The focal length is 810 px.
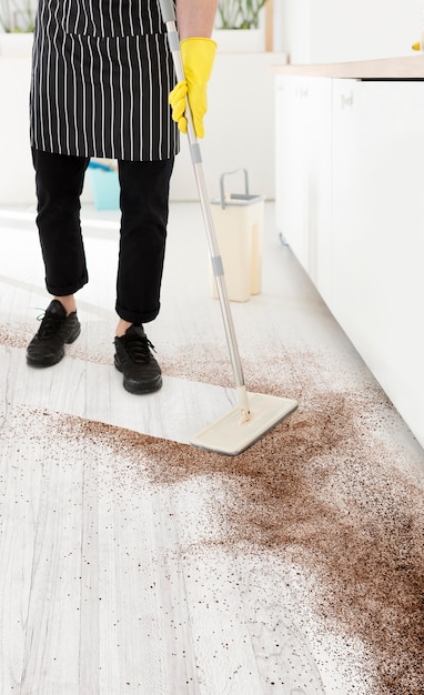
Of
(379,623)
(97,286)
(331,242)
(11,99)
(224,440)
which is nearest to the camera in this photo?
(379,623)

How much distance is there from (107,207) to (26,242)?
2.65 ft

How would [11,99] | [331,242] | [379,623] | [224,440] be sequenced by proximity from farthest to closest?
[11,99]
[331,242]
[224,440]
[379,623]

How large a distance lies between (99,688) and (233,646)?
0.18m

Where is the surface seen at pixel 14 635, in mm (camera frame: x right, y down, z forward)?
(-267, 391, 1101)

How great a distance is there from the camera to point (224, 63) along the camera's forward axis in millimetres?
4188

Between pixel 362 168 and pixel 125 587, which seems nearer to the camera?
pixel 125 587

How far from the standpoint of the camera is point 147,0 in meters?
1.72

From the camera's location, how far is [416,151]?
1.35 meters

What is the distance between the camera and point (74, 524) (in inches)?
53.5

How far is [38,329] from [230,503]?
1.07m

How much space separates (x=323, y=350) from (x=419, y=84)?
0.94 m

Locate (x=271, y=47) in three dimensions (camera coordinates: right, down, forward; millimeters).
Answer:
(328, -1659, 4484)

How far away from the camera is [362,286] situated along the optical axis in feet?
5.87

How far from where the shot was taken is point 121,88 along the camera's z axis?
1790mm

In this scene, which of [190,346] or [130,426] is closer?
[130,426]

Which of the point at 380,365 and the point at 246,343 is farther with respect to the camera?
the point at 246,343

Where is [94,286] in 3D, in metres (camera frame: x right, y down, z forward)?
(-0.40, -0.21, 2.78)

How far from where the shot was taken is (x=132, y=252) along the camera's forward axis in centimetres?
190

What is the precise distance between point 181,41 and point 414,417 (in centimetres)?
88

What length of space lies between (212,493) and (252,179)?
3.16 metres

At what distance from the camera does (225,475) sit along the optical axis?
1500mm

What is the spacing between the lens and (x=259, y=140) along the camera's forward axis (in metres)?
4.32
